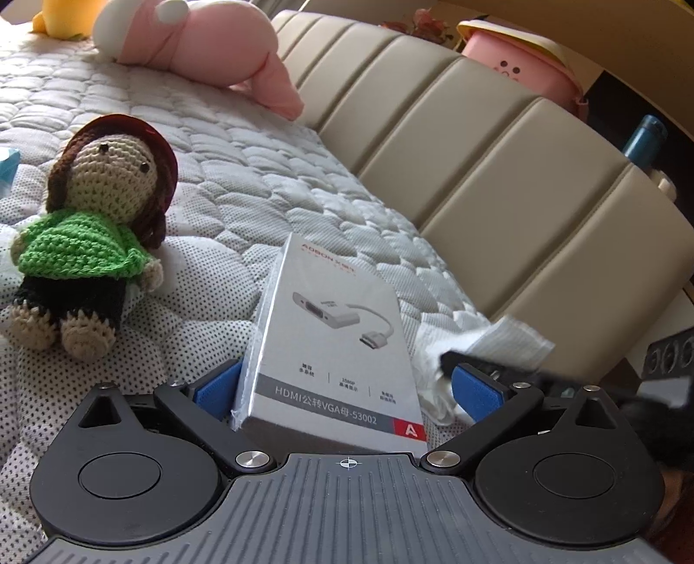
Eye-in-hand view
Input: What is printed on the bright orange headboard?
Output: The headboard is beige, not bright orange, and it has no visible print.
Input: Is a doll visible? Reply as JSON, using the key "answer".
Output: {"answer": "yes"}
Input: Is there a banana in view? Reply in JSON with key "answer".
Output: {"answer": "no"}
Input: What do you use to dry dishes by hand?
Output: A dish towel
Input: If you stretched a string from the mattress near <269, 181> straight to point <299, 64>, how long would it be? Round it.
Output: 0.69 m
